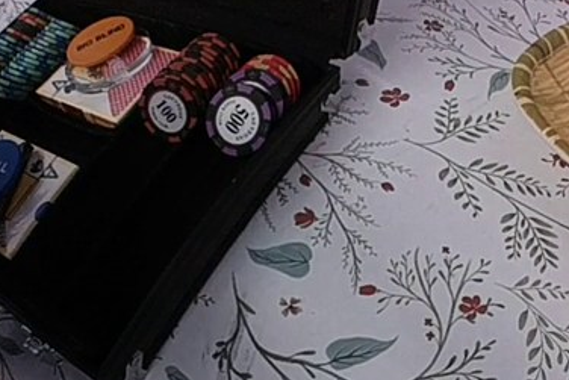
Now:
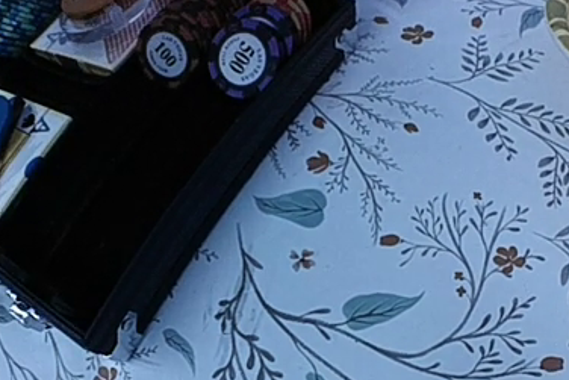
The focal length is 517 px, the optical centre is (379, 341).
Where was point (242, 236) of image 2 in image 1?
[237, 284]
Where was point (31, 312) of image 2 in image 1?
[46, 347]
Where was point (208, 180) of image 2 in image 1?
[208, 234]
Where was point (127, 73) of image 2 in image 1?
[130, 126]
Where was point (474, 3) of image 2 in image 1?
[447, 66]
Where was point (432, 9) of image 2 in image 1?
[409, 72]
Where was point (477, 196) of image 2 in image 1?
[445, 250]
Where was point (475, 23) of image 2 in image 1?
[448, 86]
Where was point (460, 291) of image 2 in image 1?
[429, 335]
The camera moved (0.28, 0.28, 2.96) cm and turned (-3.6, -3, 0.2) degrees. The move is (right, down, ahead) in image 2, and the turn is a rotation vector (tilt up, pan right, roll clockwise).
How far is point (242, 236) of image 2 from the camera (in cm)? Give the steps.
Same point in image 1: (237, 284)
Lens distortion: small
Corrected for the turn = (237, 284) rotated by (3.6, 3, -0.2) degrees = (264, 252)
Parallax in x = 264 - 242 = 22 px
Pixels from centre = 264 - 379 = -115 px
Depth = (focal length * move right - pixels from centre * move ahead) / parallax = (517 * 0.28 - (-115) * 2.96) / 22 = (144.76 - (-340.4)) / 22 = 485.16 / 22 = 22.1 cm
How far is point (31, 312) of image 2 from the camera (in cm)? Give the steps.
Same point in image 1: (46, 347)
Lens distortion: too large to triangulate
Depth by eye: about 18.5 cm
